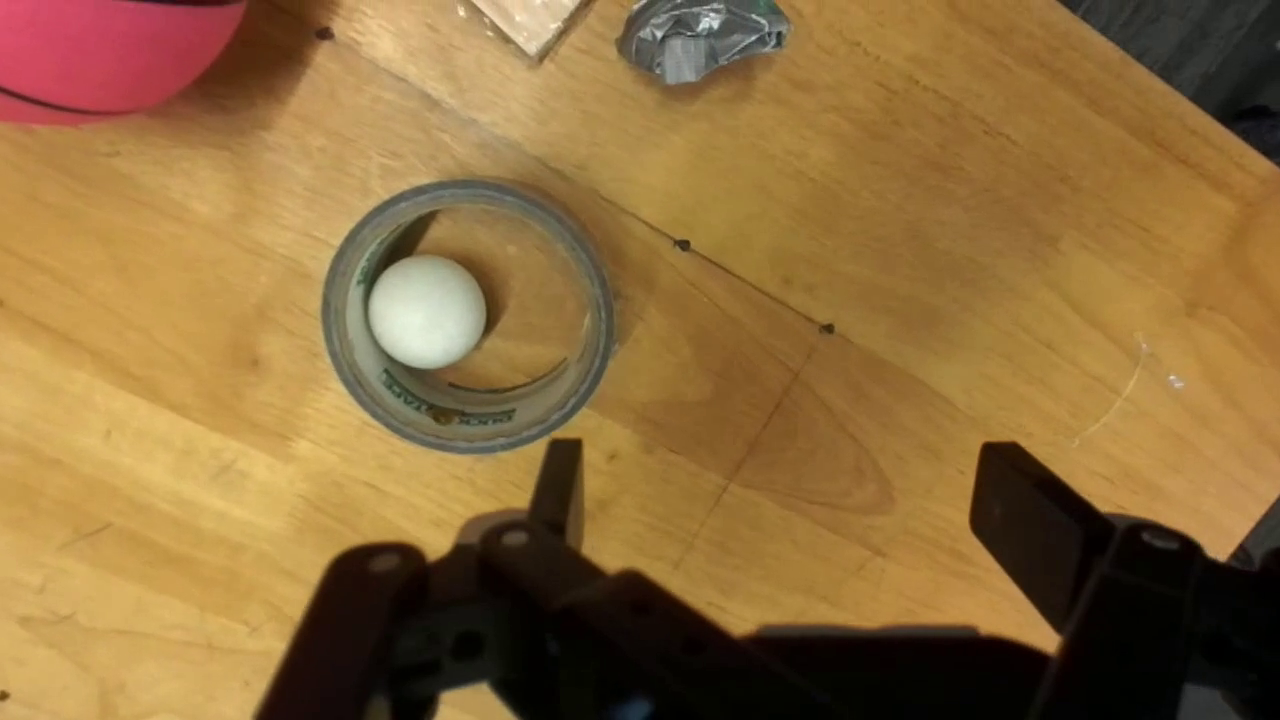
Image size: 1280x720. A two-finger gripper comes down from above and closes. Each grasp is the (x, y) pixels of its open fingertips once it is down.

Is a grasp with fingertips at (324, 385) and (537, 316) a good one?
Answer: Yes

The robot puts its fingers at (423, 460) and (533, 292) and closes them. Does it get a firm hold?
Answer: Yes

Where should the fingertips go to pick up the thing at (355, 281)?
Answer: [[406, 141], [526, 359]]

